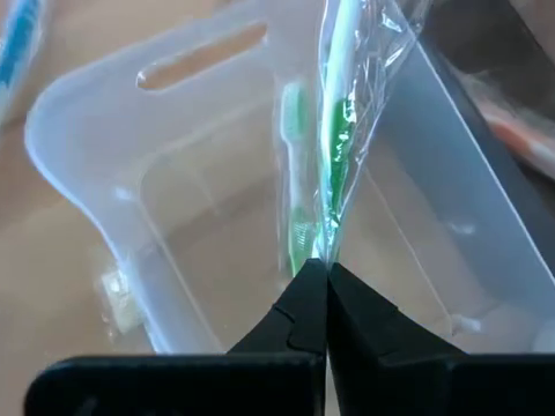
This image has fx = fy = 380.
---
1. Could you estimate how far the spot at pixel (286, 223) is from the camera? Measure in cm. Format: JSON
{"estimate_cm": 20.3}
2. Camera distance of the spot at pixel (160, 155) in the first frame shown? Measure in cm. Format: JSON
{"estimate_cm": 20.2}
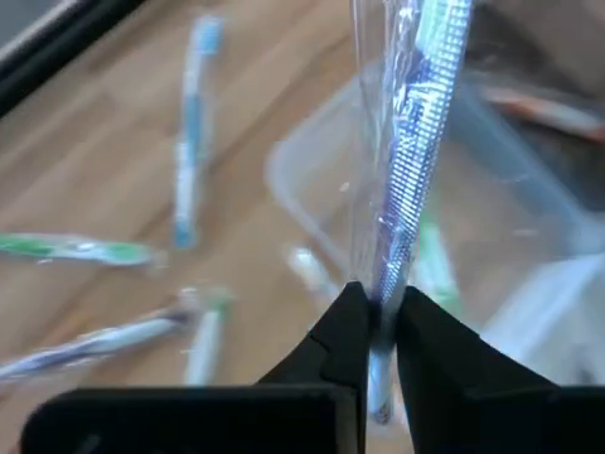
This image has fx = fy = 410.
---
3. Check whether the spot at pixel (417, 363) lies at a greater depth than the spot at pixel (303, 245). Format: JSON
{"estimate": false}
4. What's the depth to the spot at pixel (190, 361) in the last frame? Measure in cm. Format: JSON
{"estimate_cm": 31.2}
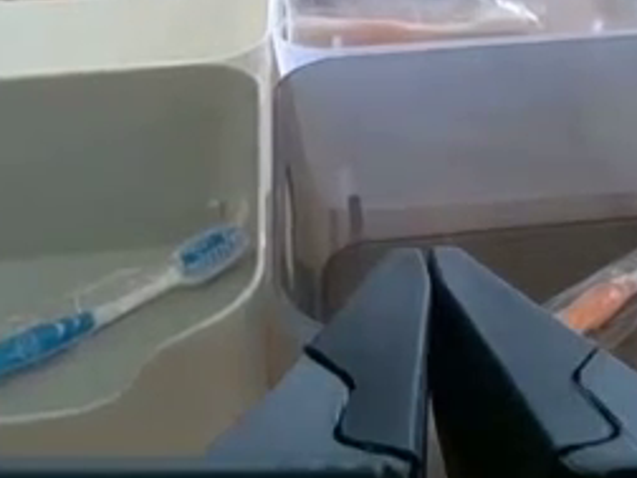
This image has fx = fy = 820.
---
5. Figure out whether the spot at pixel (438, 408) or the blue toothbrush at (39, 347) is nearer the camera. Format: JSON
{"estimate": "spot at pixel (438, 408)"}
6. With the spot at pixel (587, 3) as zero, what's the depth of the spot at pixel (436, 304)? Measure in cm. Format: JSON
{"estimate_cm": -37.3}
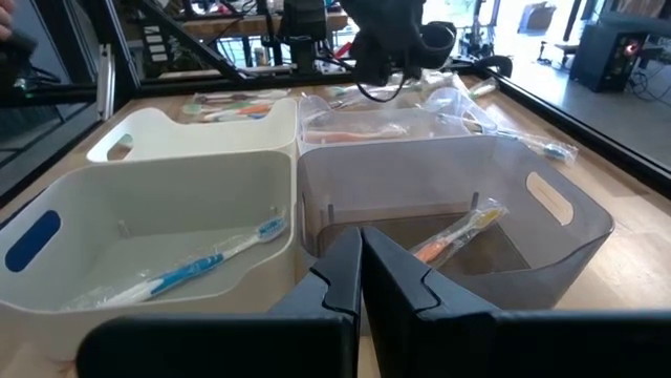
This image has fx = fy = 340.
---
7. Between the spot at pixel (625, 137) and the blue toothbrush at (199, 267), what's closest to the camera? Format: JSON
{"estimate": "blue toothbrush at (199, 267)"}
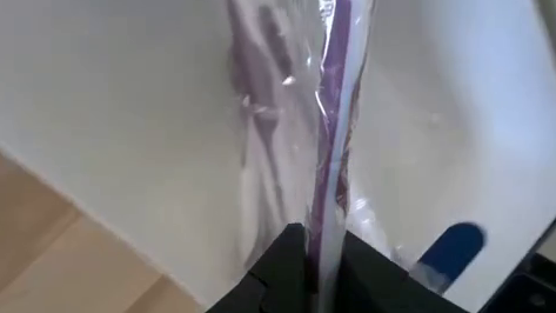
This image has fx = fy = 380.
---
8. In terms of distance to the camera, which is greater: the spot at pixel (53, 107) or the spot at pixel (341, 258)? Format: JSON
{"estimate": "spot at pixel (53, 107)"}
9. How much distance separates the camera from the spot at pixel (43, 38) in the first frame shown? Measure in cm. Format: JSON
{"estimate_cm": 20.4}
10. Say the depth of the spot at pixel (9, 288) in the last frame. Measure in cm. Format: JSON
{"estimate_cm": 14.3}
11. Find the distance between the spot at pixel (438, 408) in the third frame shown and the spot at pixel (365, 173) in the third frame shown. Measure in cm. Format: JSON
{"estimate_cm": 23.3}
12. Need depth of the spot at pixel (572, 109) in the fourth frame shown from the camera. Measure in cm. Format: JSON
{"estimate_cm": 258.0}
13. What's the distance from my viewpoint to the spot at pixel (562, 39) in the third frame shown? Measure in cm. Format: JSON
{"estimate_cm": 29.8}
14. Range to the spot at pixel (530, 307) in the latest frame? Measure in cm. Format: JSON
{"estimate_cm": 23.9}
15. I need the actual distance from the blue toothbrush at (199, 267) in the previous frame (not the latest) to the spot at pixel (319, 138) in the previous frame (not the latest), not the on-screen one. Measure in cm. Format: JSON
{"estimate_cm": 24.4}
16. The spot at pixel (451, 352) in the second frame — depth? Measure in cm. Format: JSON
{"estimate_cm": 6.7}
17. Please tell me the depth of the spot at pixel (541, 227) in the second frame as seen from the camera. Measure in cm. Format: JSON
{"estimate_cm": 33.2}
